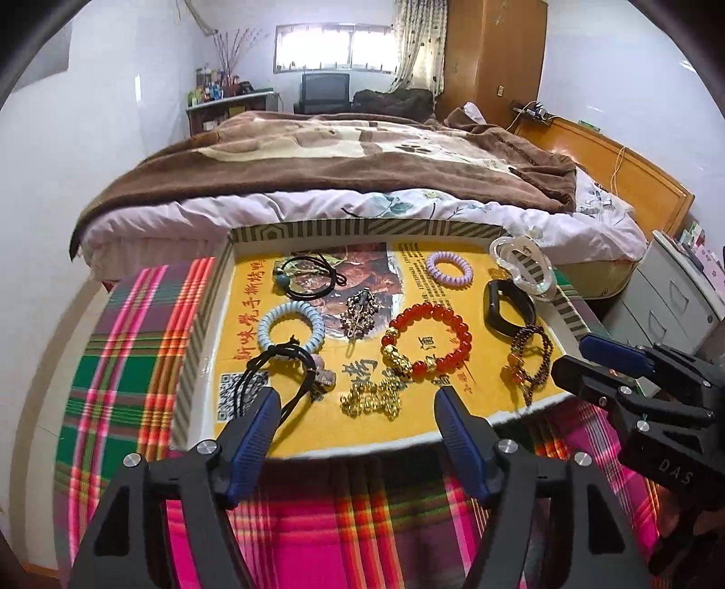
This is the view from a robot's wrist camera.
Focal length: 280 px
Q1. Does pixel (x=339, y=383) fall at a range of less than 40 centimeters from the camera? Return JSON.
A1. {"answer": true}

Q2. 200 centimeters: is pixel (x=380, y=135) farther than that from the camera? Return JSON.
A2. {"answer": false}

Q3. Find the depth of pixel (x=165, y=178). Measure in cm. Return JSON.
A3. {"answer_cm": 51}

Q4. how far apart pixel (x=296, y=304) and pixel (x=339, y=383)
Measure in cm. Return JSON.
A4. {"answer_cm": 8}

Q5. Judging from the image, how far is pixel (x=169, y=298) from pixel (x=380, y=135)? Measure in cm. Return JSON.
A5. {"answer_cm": 113}

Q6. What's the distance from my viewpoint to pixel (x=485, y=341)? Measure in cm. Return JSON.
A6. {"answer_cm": 22}

